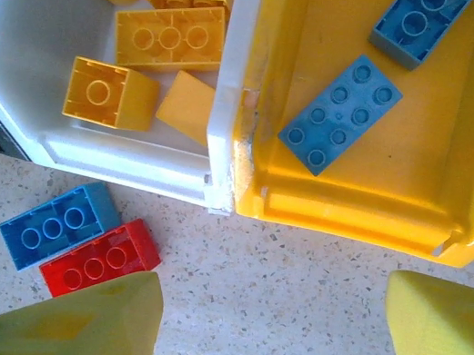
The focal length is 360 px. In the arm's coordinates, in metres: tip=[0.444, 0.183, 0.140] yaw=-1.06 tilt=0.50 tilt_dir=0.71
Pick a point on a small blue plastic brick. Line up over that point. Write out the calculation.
Small blue plastic brick: at (362, 94)
Where the gripper would land: (291, 228)
Gap right in the image ≈ 0.038 m
Gap up in the image ≈ 0.070 m
Image right, in the arm's axes = (cos(yaw), sin(yaw)) = (cos(-1.06), sin(-1.06)) = (0.489, -0.872)
Image up, in the arm's axes = (-sin(yaw), cos(yaw)) = (0.872, 0.489)
Move = gap right × image right + gap up × image up = 0.038 × (0.489, -0.872) + 0.070 × (0.872, 0.489) = (0.080, 0.001) m
Target = tip + move = (0.444, 0.183) + (0.080, 0.001) = (0.524, 0.184) m
Length of the move = √(0.080² + 0.001²) = 0.080 m
Lined up before moving (within 0.02 m)? 0.080 ≥ 0.02, so no
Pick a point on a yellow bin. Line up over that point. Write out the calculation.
Yellow bin: at (455, 169)
Where the gripper would land: (291, 228)
Gap right in the image ≈ 0.086 m
Gap up in the image ≈ 0.029 m
Image right, in the arm's axes = (cos(yaw), sin(yaw)) = (cos(-1.06), sin(-1.06)) = (0.489, -0.872)
Image up, in the arm's axes = (-sin(yaw), cos(yaw)) = (0.872, 0.489)
Move = gap right × image right + gap up × image up = 0.086 × (0.489, -0.872) + 0.029 × (0.872, 0.489) = (0.067, -0.061) m
Target = tip + move = (0.444, 0.183) + (0.067, -0.061) = (0.511, 0.122) m
Length of the move = √(0.067² + (-0.061)²) = 0.091 m
Lined up before moving (within 0.02 m)? 0.091 ≥ 0.02, so no
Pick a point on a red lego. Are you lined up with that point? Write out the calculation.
Red lego: at (126, 251)
Where the gripper would land: (291, 228)
Gap right in the image ≈ -0.097 m
Gap up in the image ≈ -0.016 m
Image right, in the arm's axes = (cos(yaw), sin(yaw)) = (cos(-1.06), sin(-1.06)) = (0.489, -0.872)
Image up, in the arm's axes = (-sin(yaw), cos(yaw)) = (0.872, 0.489)
Move = gap right × image right + gap up × image up = -0.097 × (0.489, -0.872) + (-0.016) × (0.872, 0.489) = (-0.061, 0.077) m
Target = tip + move = (0.444, 0.183) + (-0.061, 0.077) = (0.383, 0.260) m
Length of the move = √((-0.061)² + 0.077²) = 0.098 m
Lined up (within 0.02 m)? 0.098 ≥ 0.02, so no
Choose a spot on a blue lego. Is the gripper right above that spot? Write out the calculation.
Blue lego: at (81, 214)
Where the gripper would land: (291, 228)
Gap right in the image ≈ -0.127 m
Gap up in the image ≈ 0.005 m
Image right, in the arm's axes = (cos(yaw), sin(yaw)) = (cos(-1.06), sin(-1.06)) = (0.489, -0.872)
Image up, in the arm's axes = (-sin(yaw), cos(yaw)) = (0.872, 0.489)
Move = gap right × image right + gap up × image up = -0.127 × (0.489, -0.872) + 0.005 × (0.872, 0.489) = (-0.058, 0.113) m
Target = tip + move = (0.444, 0.183) + (-0.058, 0.113) = (0.386, 0.296) m
Length of the move = √((-0.058)² + 0.113²) = 0.127 m
Lined up (within 0.02 m)? 0.127 ≥ 0.02, so no
